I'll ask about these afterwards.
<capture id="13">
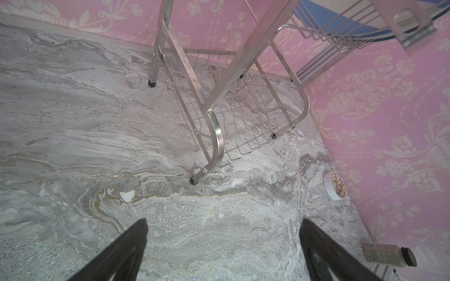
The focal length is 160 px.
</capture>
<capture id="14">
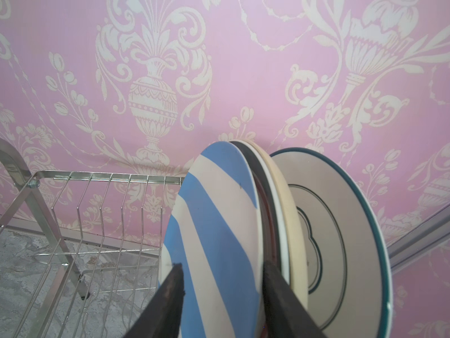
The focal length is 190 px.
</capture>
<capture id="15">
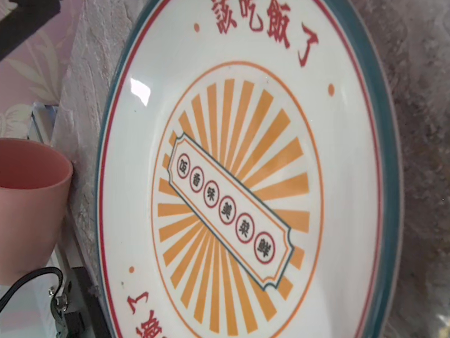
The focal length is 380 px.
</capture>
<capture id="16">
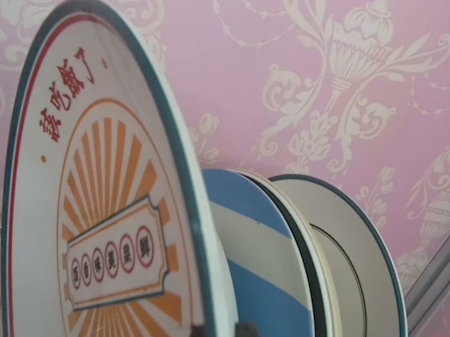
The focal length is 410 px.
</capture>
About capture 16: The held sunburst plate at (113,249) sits 0.152 metres from the camera.
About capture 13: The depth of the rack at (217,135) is 0.216 metres.
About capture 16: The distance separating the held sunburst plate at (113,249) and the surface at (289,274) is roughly 0.122 metres.
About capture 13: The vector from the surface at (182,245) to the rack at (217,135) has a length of 0.195 metres.
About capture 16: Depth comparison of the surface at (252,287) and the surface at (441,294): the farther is the surface at (441,294).
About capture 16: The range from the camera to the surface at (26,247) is 0.199 metres.
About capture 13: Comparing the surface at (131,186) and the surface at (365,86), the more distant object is the surface at (365,86).
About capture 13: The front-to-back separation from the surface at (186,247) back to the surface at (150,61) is 0.115 metres.
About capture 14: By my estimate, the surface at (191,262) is 0.160 metres from the camera.
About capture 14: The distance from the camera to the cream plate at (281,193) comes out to 0.109 metres.
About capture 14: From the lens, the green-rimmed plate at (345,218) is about 0.148 metres away.
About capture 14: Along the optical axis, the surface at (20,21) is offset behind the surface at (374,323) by 0.137 metres.
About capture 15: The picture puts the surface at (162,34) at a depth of 0.206 metres.
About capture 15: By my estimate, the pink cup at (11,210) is 0.307 metres from the camera.
